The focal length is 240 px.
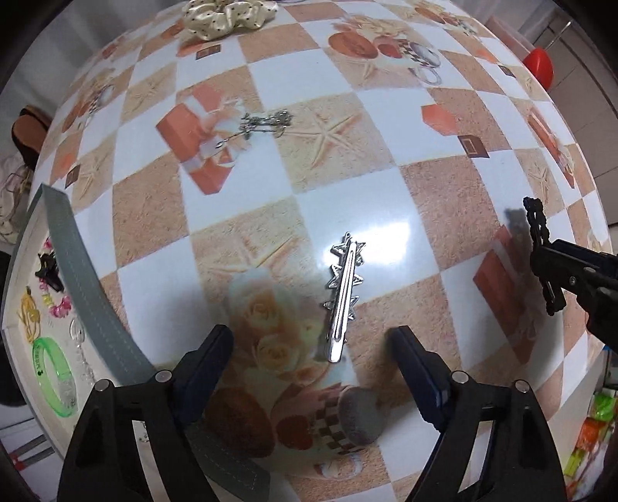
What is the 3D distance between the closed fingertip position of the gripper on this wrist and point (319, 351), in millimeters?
17

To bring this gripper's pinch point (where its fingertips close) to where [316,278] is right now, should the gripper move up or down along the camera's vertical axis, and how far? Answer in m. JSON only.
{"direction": "up", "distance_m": 0.027}

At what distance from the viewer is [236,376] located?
0.12 m

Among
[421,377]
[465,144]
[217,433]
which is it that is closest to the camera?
[421,377]

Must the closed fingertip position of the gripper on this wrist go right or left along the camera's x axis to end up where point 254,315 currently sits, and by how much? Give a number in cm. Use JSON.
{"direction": "left", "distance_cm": 3.0}

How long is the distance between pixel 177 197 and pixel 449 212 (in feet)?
0.55

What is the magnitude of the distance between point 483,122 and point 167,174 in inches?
9.72

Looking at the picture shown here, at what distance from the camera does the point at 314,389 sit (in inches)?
4.57

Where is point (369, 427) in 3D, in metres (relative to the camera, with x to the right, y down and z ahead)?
(0.034, 0.096, 0.113)

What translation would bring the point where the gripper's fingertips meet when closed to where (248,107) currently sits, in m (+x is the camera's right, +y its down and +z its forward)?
(-0.043, -0.142, 0.004)

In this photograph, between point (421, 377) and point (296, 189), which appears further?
point (296, 189)

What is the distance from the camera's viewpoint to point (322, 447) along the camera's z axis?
0.11 meters

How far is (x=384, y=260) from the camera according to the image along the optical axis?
0.12 metres

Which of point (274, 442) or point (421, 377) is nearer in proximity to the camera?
point (421, 377)

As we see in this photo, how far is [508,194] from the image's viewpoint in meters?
0.13

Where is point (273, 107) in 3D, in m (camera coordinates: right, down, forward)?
(-0.026, -0.105, 0.134)

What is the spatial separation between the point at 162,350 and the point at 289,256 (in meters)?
0.10

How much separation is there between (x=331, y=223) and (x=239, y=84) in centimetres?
13.2

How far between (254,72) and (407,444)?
0.29 metres

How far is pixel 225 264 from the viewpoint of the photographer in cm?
12.3

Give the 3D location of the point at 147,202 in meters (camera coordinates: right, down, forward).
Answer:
(-0.109, -0.041, 0.127)

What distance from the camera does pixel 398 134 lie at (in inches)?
5.19

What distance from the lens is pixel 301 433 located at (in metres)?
0.11

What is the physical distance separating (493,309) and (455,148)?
11.3 centimetres

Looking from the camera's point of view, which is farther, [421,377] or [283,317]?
[283,317]

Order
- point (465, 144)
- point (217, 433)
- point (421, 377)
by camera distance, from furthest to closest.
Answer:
point (465, 144)
point (217, 433)
point (421, 377)

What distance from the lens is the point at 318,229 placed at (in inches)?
4.93
